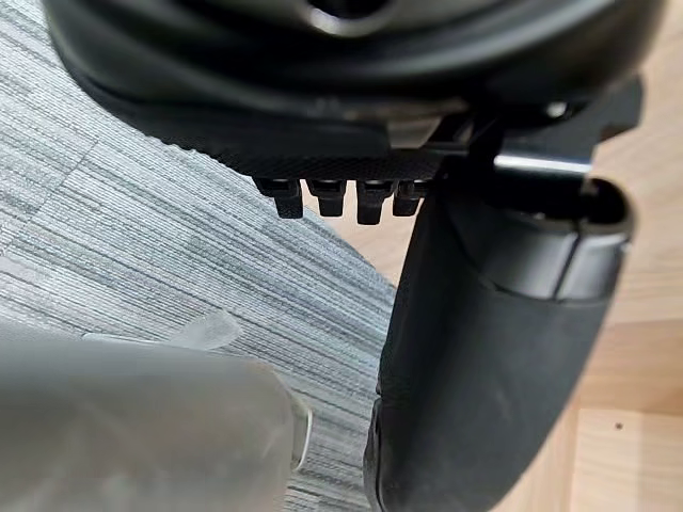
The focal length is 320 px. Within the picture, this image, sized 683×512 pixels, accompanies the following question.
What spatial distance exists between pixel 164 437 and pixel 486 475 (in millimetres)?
125

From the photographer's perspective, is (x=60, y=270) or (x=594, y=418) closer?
(x=60, y=270)

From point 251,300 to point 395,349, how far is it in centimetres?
43.1

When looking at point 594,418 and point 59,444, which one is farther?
point 594,418

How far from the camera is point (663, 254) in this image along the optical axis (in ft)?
0.838

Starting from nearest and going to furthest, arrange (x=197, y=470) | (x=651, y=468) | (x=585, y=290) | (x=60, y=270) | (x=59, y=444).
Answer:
(x=585, y=290) < (x=59, y=444) < (x=197, y=470) < (x=60, y=270) < (x=651, y=468)

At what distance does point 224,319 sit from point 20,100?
0.357m

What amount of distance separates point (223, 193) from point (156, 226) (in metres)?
0.101

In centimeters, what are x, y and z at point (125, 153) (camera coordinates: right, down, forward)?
(-30.1, -15.5, 41.6)

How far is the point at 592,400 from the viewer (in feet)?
1.767

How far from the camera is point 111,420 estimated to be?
0.367 ft

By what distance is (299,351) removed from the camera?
48.1 centimetres

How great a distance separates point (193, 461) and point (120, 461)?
35 mm

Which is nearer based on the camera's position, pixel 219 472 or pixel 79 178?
pixel 219 472

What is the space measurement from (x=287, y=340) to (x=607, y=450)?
0.550 meters

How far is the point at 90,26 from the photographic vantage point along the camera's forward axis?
4.0 centimetres

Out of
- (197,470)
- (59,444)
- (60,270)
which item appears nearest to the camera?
(59,444)

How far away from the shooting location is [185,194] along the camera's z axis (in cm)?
44.2

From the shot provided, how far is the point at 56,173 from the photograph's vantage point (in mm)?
376

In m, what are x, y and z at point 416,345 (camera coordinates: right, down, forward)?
(0.010, 0.013, 0.054)

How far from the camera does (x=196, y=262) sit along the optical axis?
43.4 centimetres

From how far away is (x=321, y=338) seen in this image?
502 millimetres

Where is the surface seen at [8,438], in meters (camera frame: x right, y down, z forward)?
(-0.098, 0.047, 0.086)
